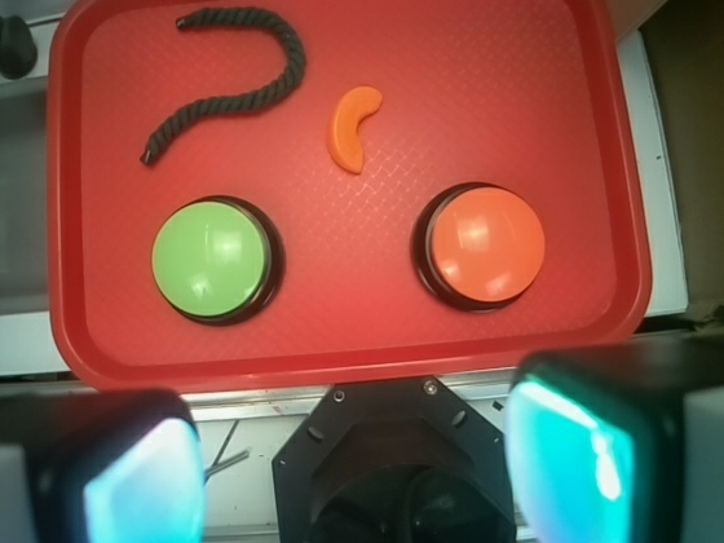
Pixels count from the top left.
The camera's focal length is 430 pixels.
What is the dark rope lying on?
The red tray.
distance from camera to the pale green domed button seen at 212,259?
Looks like 9.7 in.
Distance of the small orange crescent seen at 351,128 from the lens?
10.9 in from the camera.
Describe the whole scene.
A red tray with raised edges sits on a pale surface, and on it are a short dark twisted rope, a small orange curved piece, and two round domed buttons, one green and one orange. Black gripper parts show at the bottom of the view, with a bright bluish-green glow on both sides.
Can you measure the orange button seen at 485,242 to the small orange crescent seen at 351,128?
I'd say 4.5 in.
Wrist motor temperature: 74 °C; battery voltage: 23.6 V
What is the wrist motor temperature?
The wrist motor temperature is 74 °C.
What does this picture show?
A red tray seen from above, holding a dark rope, an orange curved piece, and a green and an orange domed button, with a gripper at the bottom of the view.
